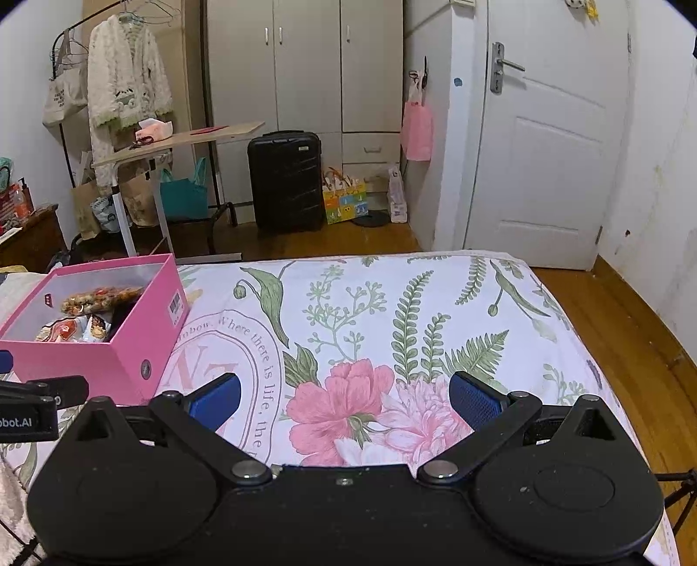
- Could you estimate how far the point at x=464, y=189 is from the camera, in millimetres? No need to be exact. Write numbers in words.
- One thousand two hundred twenty-nine millimetres
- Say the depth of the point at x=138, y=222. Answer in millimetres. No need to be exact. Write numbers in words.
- One thousand four hundred forty-two millimetres
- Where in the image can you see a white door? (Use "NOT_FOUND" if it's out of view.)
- x=553, y=144
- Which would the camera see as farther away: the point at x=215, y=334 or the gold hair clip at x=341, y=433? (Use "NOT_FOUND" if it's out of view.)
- NOT_FOUND
